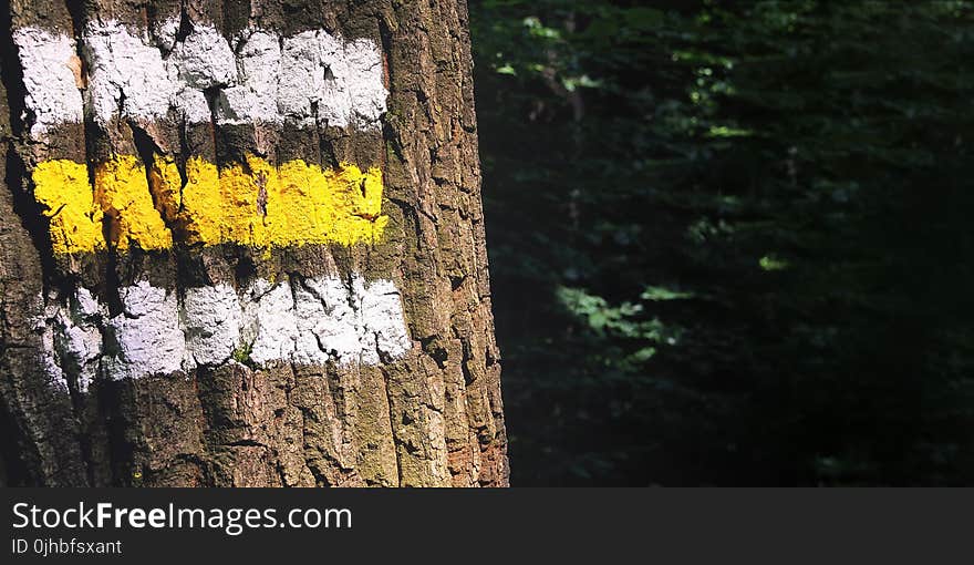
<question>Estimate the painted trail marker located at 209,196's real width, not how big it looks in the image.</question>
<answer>0.120 metres</answer>
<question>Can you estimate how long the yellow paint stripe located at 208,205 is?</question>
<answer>0.098 metres</answer>
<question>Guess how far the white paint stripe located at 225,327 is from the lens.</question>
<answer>0.429 metres</answer>
